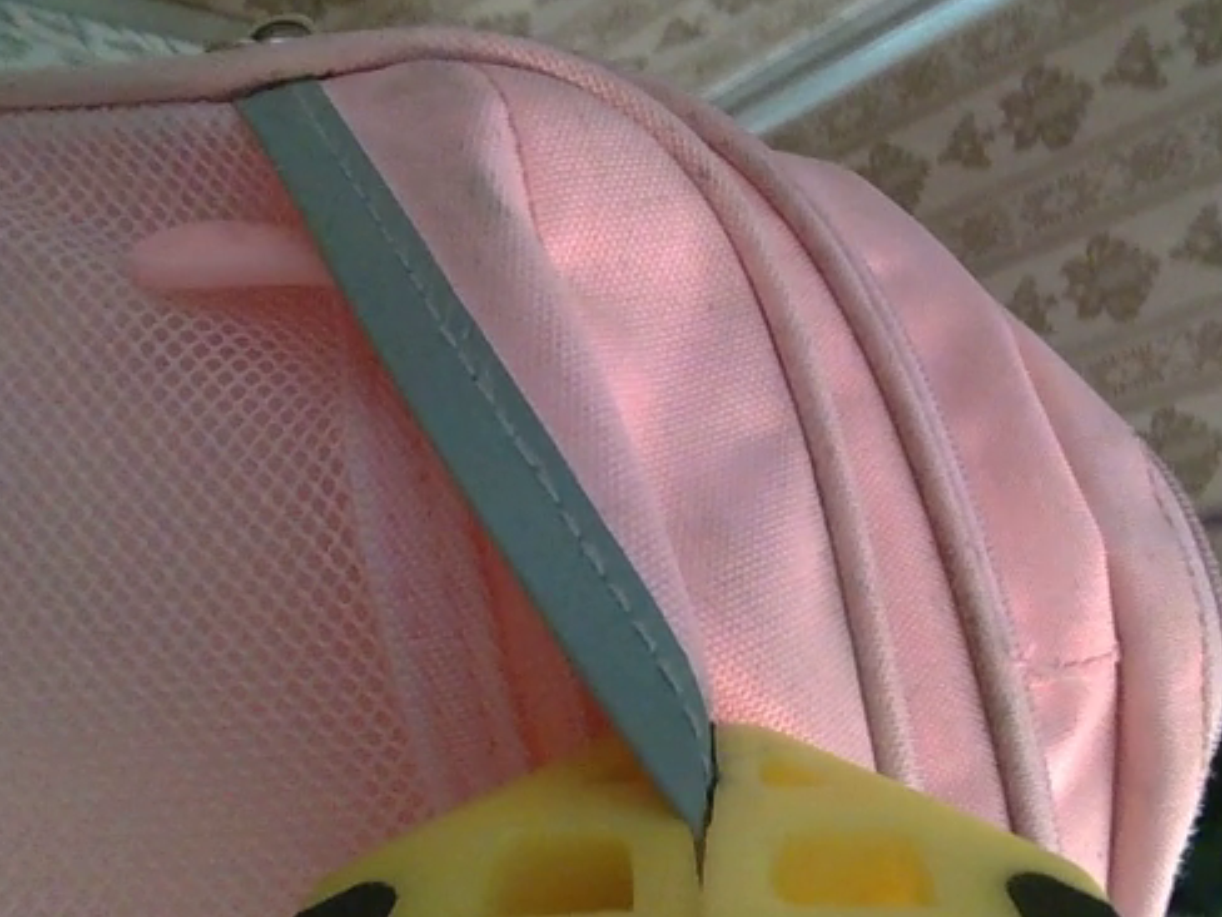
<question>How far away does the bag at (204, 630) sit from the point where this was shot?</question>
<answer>8.1 cm</answer>
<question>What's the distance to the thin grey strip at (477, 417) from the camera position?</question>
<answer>7.5 cm</answer>
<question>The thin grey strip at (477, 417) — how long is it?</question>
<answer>6.7 cm</answer>
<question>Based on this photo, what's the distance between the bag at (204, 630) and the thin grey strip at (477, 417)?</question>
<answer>3.1 cm</answer>
